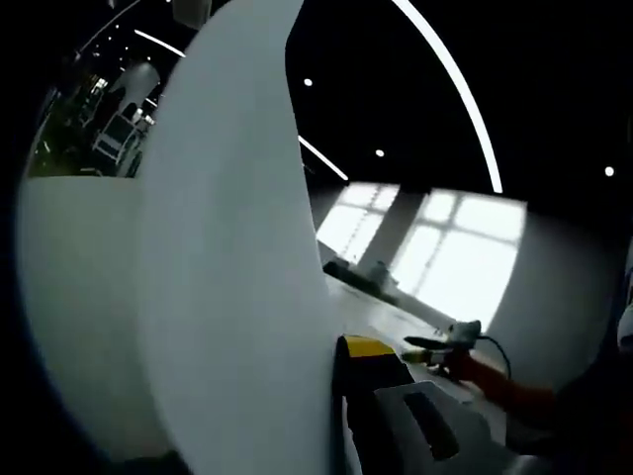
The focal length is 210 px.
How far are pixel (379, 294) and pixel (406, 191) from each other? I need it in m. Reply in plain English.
It comes to 2.08 m.
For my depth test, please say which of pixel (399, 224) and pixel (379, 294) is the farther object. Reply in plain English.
Pixel (399, 224) is more distant.
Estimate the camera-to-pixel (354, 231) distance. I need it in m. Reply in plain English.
4.12 m.
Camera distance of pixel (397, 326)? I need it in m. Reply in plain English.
0.76 m from the camera.
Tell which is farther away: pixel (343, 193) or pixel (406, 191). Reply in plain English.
Farther: pixel (343, 193)
